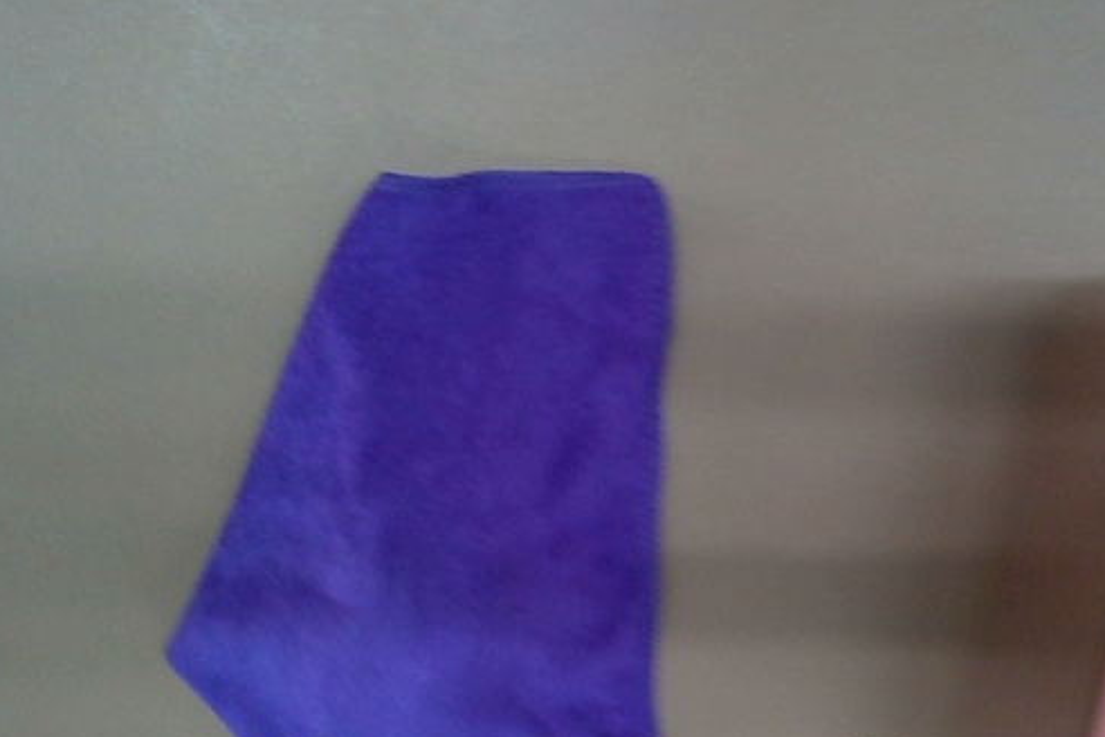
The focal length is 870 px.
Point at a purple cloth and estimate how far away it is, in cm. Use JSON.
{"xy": [423, 596], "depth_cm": 30.5}
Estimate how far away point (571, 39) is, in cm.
25.5
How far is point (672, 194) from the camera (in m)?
0.268
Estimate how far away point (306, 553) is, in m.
0.301
